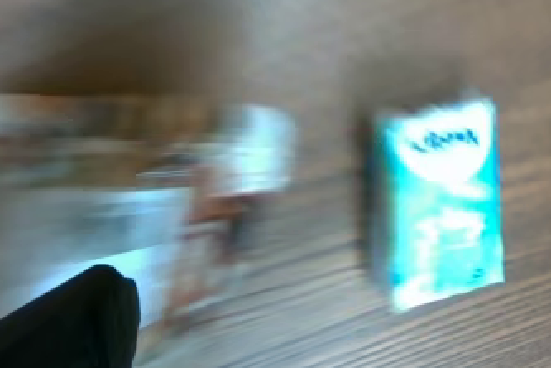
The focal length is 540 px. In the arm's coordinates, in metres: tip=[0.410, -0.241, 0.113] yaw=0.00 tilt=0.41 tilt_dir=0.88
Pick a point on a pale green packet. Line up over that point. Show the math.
Pale green packet: at (437, 229)
Where the gripper would land: (265, 153)
Offset right in the picture: about 0.059 m
Offset up in the picture: about -0.024 m
Picture right, in the arm's axes = (cos(yaw), sin(yaw)) = (cos(0.00), sin(0.00)) = (1.000, 0.000)
Picture up, in the arm's axes = (-sin(yaw), cos(yaw)) = (0.000, 1.000)
Move = offset right * picture right + offset up * picture up = 0.059 * (1.000, 0.000) + (-0.024) * (0.000, 1.000) = (0.059, -0.024) m
Target = tip + move = (0.410, -0.241) + (0.059, -0.024) = (0.469, -0.265) m
Length of the move = sqrt(0.059^2 + (-0.024)^2) = 0.064 m
Lined up before the move (within 0.02 m)? 0.064 >= 0.02, so no
